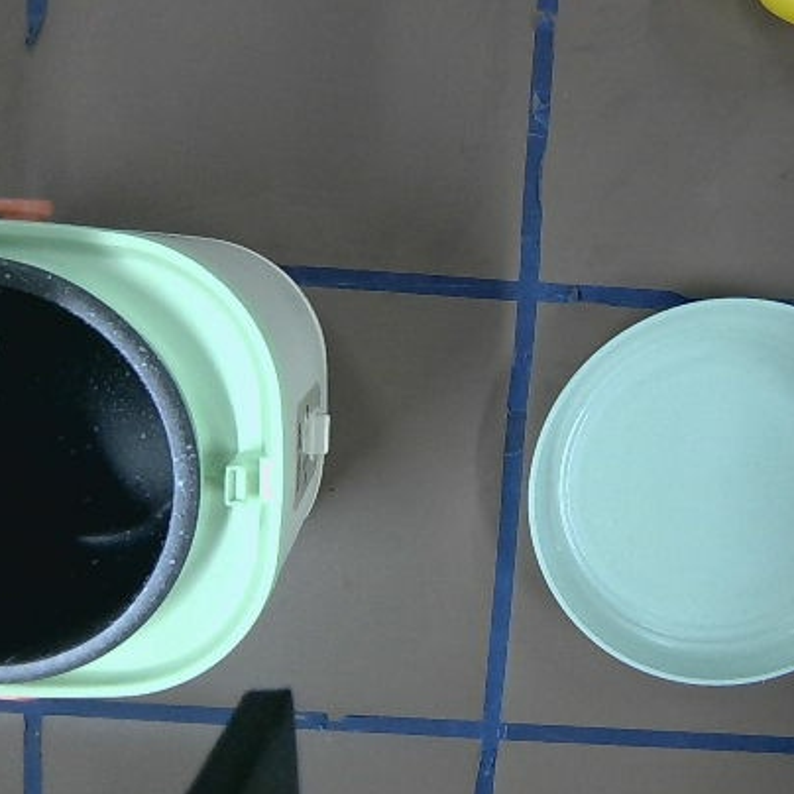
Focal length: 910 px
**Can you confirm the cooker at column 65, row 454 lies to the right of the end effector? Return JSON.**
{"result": false}

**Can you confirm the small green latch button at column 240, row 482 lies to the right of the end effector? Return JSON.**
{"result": false}

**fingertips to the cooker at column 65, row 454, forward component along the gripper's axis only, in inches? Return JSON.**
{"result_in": 10.1}

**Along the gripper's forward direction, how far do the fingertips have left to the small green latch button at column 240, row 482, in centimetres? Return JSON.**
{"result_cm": 13.1}

